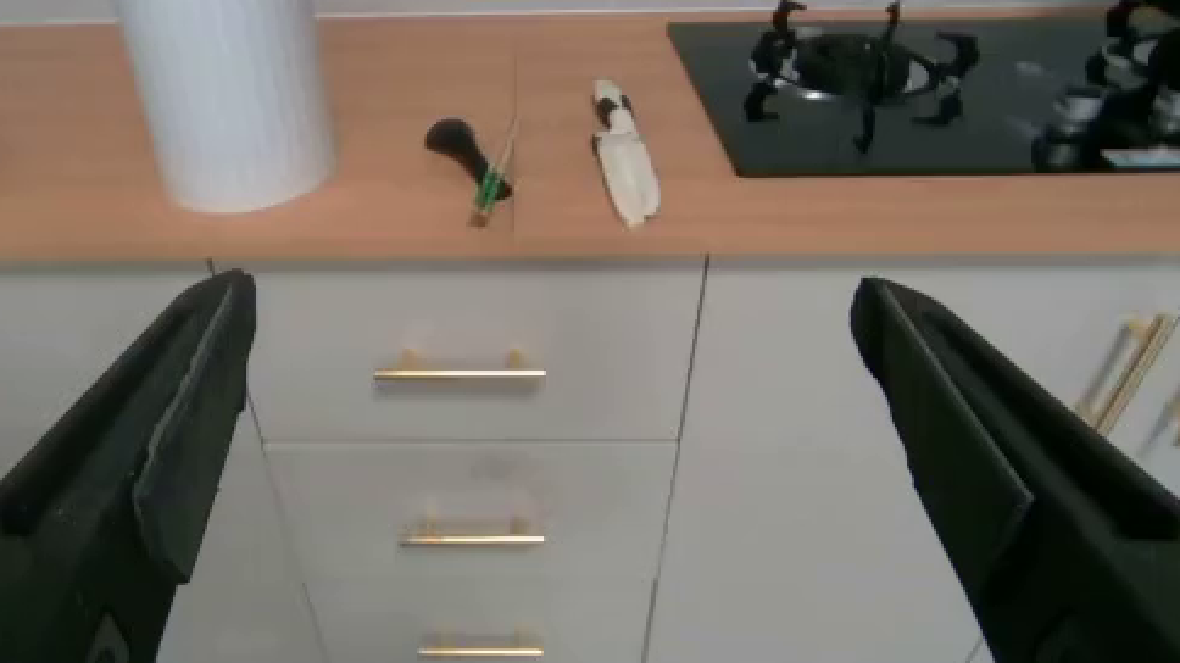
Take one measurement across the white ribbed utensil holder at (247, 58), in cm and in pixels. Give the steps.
Real span ≈ 13.0 cm
Edge pixels: (137, 78), (317, 47)
Span in the image = √((317 − 137)² + (78 − 47)²) = 183 px
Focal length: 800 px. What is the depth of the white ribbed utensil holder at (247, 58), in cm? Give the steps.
Depth = focal length × real span / span in the image = 800 × 13.0 / 183 = 56.8 cm
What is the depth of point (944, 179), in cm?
65.2
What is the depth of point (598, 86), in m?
0.78
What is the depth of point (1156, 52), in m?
0.86
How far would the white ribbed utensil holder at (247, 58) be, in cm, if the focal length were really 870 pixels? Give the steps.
Depth = focal length × real span / span in the image = 870 × 13.0 / 183 = 61.8 cm
